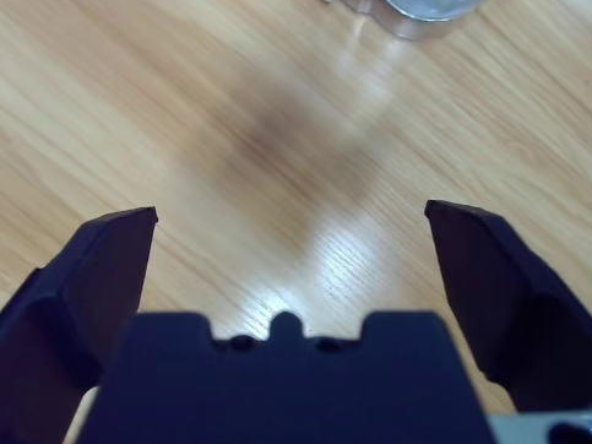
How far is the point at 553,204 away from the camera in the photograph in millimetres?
231

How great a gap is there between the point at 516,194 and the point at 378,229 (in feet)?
0.288

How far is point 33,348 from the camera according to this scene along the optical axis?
0.068m

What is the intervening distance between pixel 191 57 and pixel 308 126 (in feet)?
0.275

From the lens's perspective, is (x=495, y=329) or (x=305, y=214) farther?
(x=305, y=214)

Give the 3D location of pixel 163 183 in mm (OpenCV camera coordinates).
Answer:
(-85, -25, 232)

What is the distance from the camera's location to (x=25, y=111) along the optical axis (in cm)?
22.8

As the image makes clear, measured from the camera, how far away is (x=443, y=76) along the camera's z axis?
22.4cm

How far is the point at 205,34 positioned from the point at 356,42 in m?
0.092

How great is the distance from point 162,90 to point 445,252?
7.67 inches

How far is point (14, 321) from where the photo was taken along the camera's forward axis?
2.51 inches

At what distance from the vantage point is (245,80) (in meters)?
0.226

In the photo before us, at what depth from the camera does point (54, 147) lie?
0.756 ft

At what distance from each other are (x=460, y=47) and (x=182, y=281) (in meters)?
0.227

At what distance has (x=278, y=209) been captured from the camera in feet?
0.765

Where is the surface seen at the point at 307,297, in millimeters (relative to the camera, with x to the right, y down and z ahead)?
(7, 50, 239)

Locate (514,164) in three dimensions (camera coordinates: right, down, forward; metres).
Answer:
(0.134, -0.035, 0.229)

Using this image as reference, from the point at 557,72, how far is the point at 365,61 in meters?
0.115

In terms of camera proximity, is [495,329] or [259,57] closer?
[495,329]

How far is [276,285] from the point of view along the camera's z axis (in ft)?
0.781

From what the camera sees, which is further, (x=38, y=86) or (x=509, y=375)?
(x=38, y=86)
